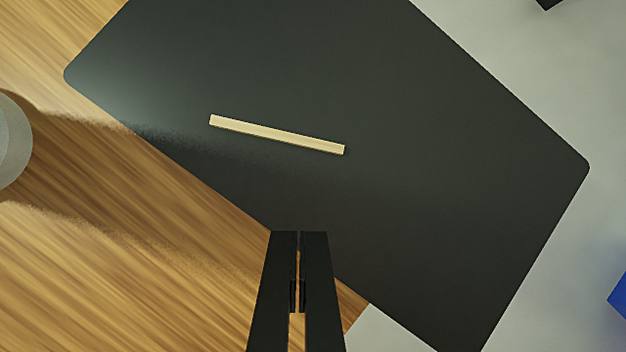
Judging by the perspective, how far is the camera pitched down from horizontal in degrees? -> 81
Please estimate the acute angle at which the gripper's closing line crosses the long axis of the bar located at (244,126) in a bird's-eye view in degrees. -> 10
